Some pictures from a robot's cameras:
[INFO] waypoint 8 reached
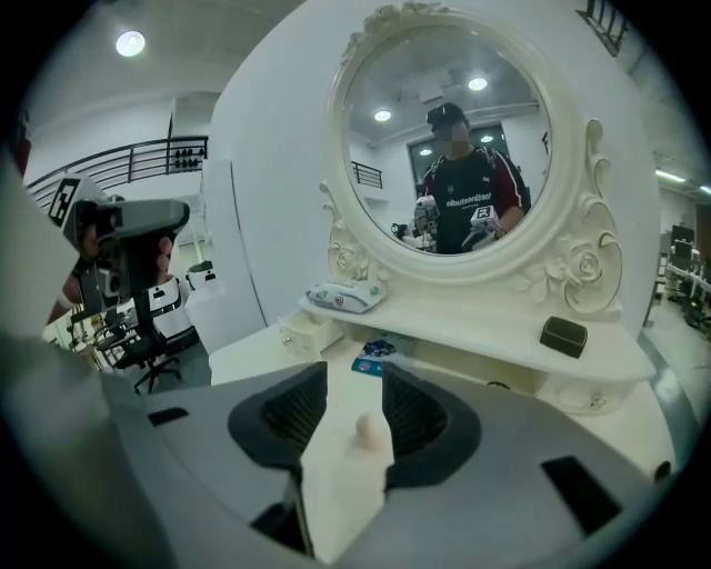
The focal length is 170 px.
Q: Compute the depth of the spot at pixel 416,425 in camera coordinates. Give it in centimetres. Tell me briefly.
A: It's 6.7 cm away.
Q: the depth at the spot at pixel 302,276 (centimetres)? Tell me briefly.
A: It's roughly 73.8 cm from the lens.
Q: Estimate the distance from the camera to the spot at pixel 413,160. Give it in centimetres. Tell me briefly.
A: Roughly 31.2 cm from the viewpoint.
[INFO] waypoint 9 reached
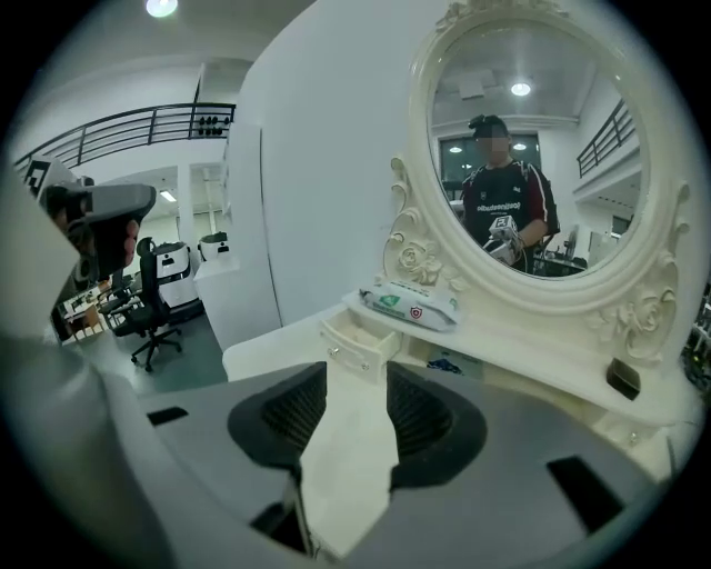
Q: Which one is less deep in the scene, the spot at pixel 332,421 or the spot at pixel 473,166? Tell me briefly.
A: The closer one is the spot at pixel 332,421.
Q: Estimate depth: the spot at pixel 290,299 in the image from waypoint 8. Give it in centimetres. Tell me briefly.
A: Around 90.9 cm.
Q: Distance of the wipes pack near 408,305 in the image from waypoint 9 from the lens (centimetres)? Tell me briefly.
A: The depth is 26.9 cm.
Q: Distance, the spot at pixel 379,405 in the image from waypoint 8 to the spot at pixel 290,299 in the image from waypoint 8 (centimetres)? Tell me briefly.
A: ~79.6 cm
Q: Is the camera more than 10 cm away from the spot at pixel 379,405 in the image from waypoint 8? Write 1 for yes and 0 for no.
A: 1
